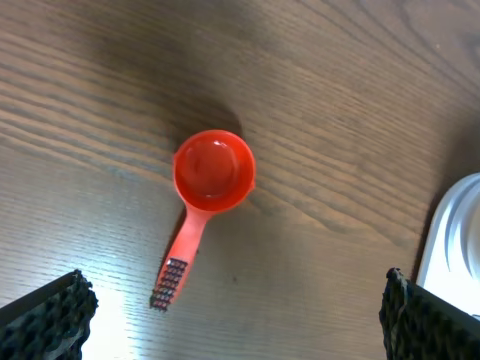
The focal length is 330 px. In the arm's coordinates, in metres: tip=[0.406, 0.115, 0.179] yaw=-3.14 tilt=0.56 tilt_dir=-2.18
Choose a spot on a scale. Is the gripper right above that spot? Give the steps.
Scale: at (445, 279)
Where the gripper would land: (164, 217)
Gap right in the picture ≈ 0.296 m
Gap up in the picture ≈ -0.074 m
Picture right, in the arm's axes = (cos(yaw), sin(yaw)) = (cos(-3.14), sin(-3.14)) = (-1.000, -0.002)
Picture up, in the arm's axes = (-sin(yaw), cos(yaw)) = (0.002, -1.000)
Move = gap right × picture right + gap up × picture up = 0.296 × (-1.000, -0.002) + (-0.074) × (0.002, -1.000) = (-0.296, 0.073) m
New position = tip + move = (0.406, 0.115) + (-0.296, 0.073) = (0.110, 0.188) m
Distance to move = √((-0.296)² + 0.073²) = 0.305 m
Lined up (within 0.02 m)? 0.305 ≥ 0.02, so no
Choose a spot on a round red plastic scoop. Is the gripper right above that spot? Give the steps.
Round red plastic scoop: at (214, 161)
Where the gripper would land: (164, 217)
Gap right in the picture ≈ 0.039 m
Gap up in the picture ≈ 0.047 m
Picture right, in the arm's axes = (cos(yaw), sin(yaw)) = (cos(-3.14), sin(-3.14)) = (-1.000, -0.002)
Picture up, in the arm's axes = (-sin(yaw), cos(yaw)) = (0.002, -1.000)
Move = gap right × picture right + gap up × picture up = 0.039 × (-1.000, -0.002) + 0.047 × (0.002, -1.000) = (-0.039, -0.047) m
New position = tip + move = (0.406, 0.115) + (-0.039, -0.047) = (0.367, 0.068) m
Distance to move = √((-0.039)² + (-0.047)²) = 0.061 m
Lined up (within 0.02 m)? 0.061 ≥ 0.02, so no
